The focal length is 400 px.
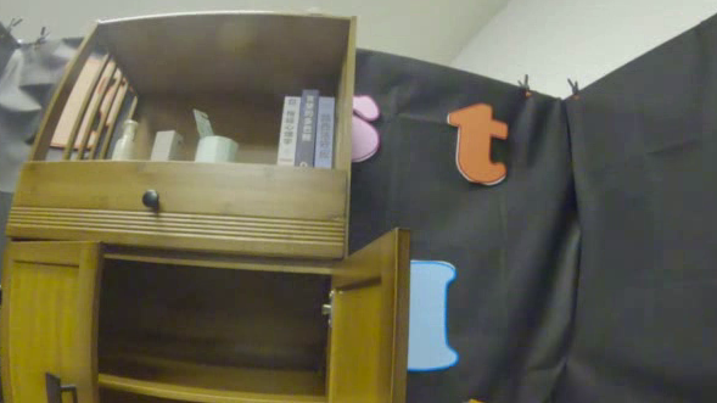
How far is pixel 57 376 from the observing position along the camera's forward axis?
1.237 feet

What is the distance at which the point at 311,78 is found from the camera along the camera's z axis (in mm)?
965

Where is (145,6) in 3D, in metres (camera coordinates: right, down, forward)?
(-1.296, -1.433, 1.905)

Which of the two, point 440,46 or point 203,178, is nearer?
point 203,178

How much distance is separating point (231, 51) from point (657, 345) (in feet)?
4.188

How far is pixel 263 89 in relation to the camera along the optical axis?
0.994 m

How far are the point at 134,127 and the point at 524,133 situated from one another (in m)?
1.105

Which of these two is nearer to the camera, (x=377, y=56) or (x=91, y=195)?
(x=91, y=195)

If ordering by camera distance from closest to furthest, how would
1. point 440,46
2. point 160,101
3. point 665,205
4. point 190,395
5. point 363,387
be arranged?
point 363,387
point 190,395
point 665,205
point 160,101
point 440,46

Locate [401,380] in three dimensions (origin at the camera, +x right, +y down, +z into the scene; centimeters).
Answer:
(2.9, 13.3, 23.2)

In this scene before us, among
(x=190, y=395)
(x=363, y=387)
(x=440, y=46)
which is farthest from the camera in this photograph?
(x=440, y=46)

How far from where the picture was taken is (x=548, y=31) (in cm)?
154.2

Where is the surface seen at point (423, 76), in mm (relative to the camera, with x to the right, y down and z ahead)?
(204, -458, 1184)

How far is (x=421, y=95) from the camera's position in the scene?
115.4 cm

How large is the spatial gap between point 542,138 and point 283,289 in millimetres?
965

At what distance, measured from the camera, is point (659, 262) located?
0.739 m

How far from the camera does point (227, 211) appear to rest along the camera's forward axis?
524 mm

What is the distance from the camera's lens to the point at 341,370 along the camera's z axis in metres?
0.403

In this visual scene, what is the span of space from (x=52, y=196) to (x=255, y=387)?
488mm

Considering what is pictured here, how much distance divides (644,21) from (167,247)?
1571mm

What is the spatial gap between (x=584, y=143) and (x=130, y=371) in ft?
4.571

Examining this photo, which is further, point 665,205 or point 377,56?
point 377,56

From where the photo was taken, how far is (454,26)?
229.7 centimetres
